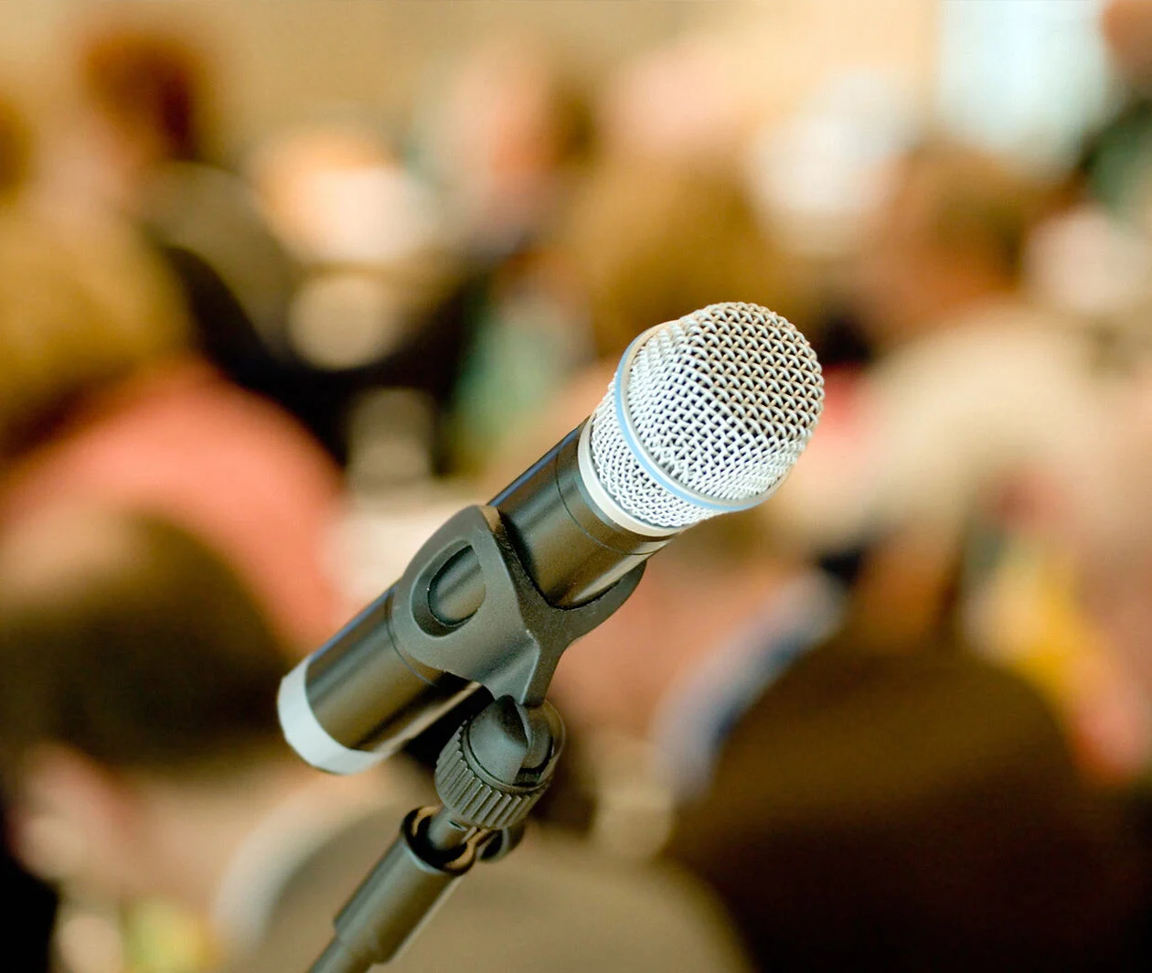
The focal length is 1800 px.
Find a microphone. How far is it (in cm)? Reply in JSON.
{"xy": [577, 520], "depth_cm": 43.1}
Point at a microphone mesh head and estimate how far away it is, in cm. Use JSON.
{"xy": [705, 414], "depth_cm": 41.4}
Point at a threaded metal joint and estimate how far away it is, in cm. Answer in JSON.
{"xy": [479, 790], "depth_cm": 44.7}
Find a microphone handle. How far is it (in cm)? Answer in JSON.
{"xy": [411, 693], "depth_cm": 46.7}
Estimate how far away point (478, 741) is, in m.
0.448
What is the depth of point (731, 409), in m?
0.414
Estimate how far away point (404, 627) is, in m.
0.456
